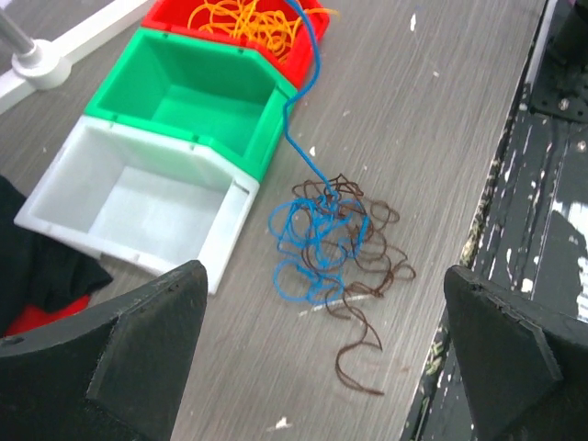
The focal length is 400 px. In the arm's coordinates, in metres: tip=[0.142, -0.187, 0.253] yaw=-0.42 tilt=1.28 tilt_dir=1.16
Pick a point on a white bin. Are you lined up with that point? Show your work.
White bin: at (140, 197)
Where the gripper would land, going straight down: (339, 343)
Offset right in the picture: about -0.219 m
Offset up in the picture: about 0.156 m
Picture right, in the arm's axes = (cos(yaw), sin(yaw)) = (cos(-0.42), sin(-0.42)) = (0.913, -0.408)
Picture up, in the arm's axes = (-sin(yaw), cos(yaw)) = (0.408, 0.913)
Move = offset right * picture right + offset up * picture up = -0.219 * (0.913, -0.408) + 0.156 * (0.408, 0.913) = (-0.136, 0.232) m
Goal = tip + move = (0.142, -0.187) + (-0.136, 0.232) = (0.006, 0.045) m
Distance to move = sqrt((-0.136)^2 + 0.232^2) = 0.269 m
Lined up (within 0.02 m)? 0.269 >= 0.02, so no
